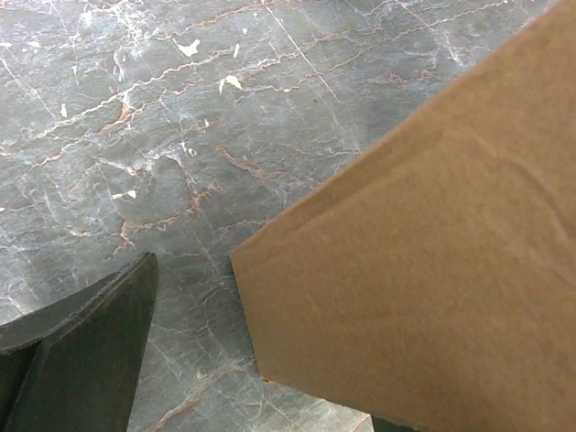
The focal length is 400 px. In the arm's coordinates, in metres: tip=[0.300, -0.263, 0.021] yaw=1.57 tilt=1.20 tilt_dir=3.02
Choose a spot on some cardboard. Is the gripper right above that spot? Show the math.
Cardboard: at (438, 280)
Spot straight below the gripper: (249, 262)
Gap right in the image ~ 0.004 m
Gap up in the image ~ -0.018 m
Image right, in the arm's axes = (cos(yaw), sin(yaw)) = (cos(1.57), sin(1.57)) = (0.001, 1.000)
Image up, in the arm's axes = (-sin(yaw), cos(yaw)) = (-1.000, 0.001)
Move = gap right * image right + gap up * image up = 0.004 * (0.001, 1.000) + (-0.018) * (-1.000, 0.001) = (0.018, 0.004) m
Target = tip + move = (0.300, -0.263) + (0.018, 0.004) = (0.318, -0.259) m
Length of the move = sqrt(0.018**2 + 0.004**2) = 0.018 m
Lined up (within 0.02 m)? 0.018 < 0.02, so yes
